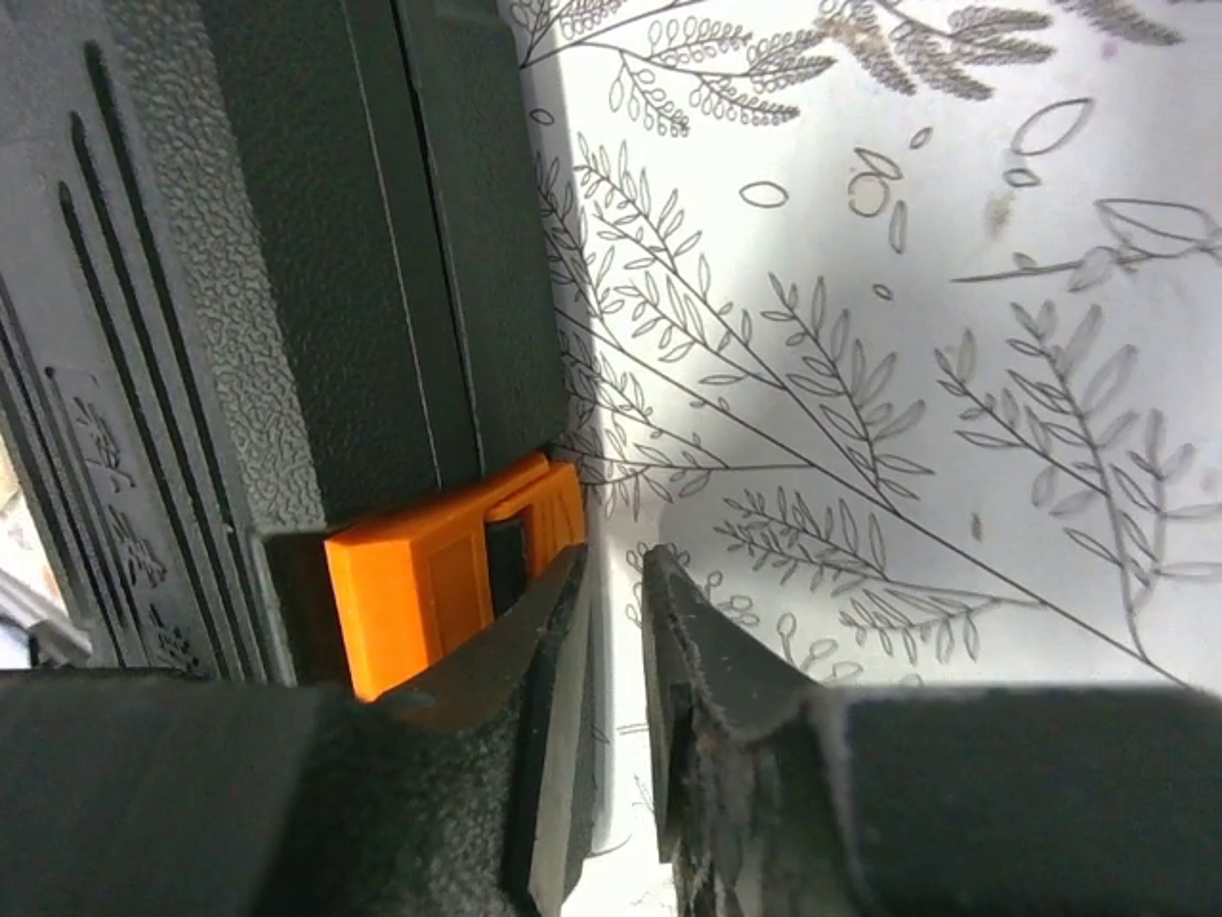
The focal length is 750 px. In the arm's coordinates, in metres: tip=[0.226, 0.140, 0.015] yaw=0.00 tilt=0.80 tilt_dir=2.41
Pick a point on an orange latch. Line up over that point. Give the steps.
Orange latch: at (413, 583)
Going straight down, the gripper lands at: (639, 545)
Offset right in the image ≈ -0.006 m
Offset up in the image ≈ 0.013 m, ignoring height (the point only appears below the landing spot because of the viewpoint)
Image right, in the arm's axes = (cos(yaw), sin(yaw)) = (cos(0.00), sin(0.00)) = (1.000, 0.000)
Image up, in the arm's axes = (-sin(yaw), cos(yaw)) = (0.000, 1.000)
Move = offset right × image right + offset up × image up = -0.006 × (1.000, 0.000) + 0.013 × (0.000, 1.000) = (-0.006, 0.013) m
New position = tip + move = (0.226, 0.140) + (-0.006, 0.013) = (0.220, 0.153) m
Length of the move = √((-0.006)² + 0.013²) = 0.014 m
Lined up already (within 0.02 m)? 0.014 < 0.02, so yes
